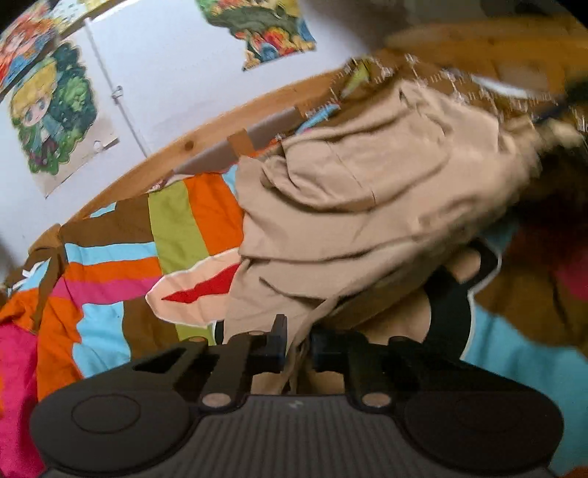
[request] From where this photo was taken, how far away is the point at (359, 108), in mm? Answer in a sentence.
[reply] The camera is separated from the point at (359, 108) by 550 millimeters.
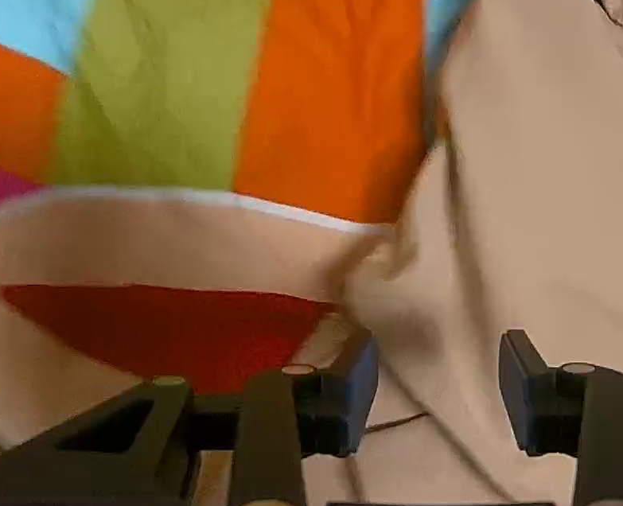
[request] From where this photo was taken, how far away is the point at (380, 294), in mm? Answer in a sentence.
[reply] The camera is separated from the point at (380, 294) by 211 millimeters.
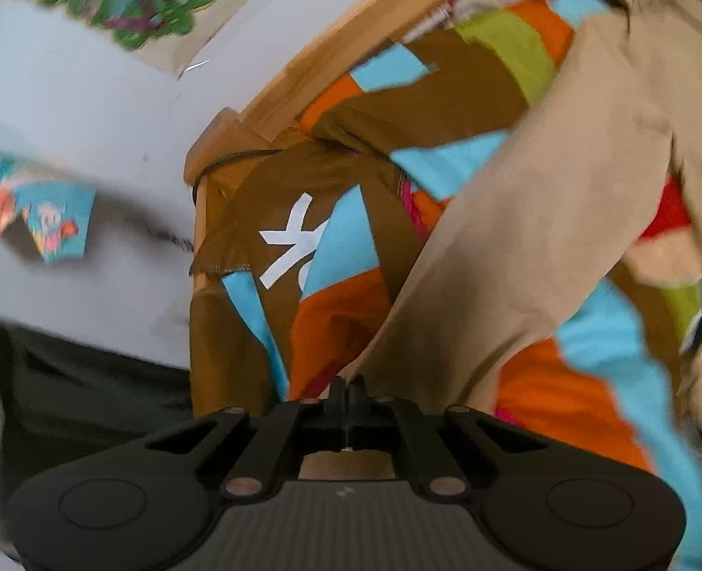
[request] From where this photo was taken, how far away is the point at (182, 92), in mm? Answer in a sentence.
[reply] The camera is separated from the point at (182, 92) by 390 millimeters.
